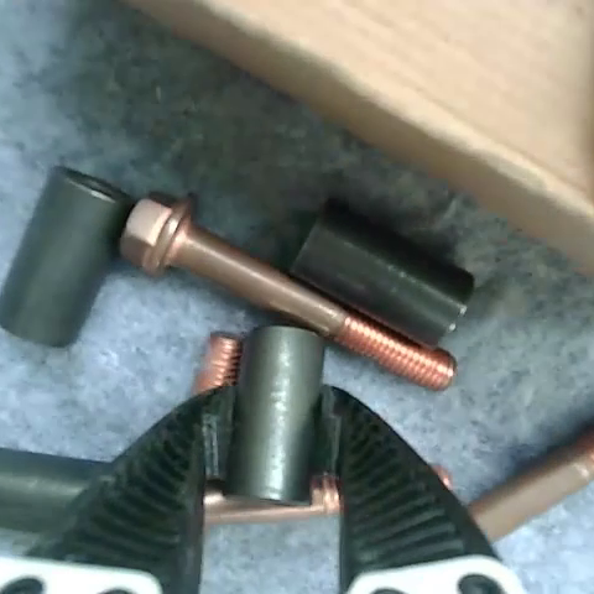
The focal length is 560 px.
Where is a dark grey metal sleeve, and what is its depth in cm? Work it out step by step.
Location: (277, 401)
Opposite edges: (265, 499), (284, 327)
Apparent size = sqrt((284 - 265)^2 + (499 - 327)^2) = 173 px
Actual size: about 3.3 cm
Depth = focal length * actual size / apparent size = 560 * 3.3 / 173 = 10.7 cm
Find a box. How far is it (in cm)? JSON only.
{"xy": [494, 95], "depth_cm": 11.3}
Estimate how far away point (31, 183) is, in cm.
12.2
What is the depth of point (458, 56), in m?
0.112
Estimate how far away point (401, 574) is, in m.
0.073
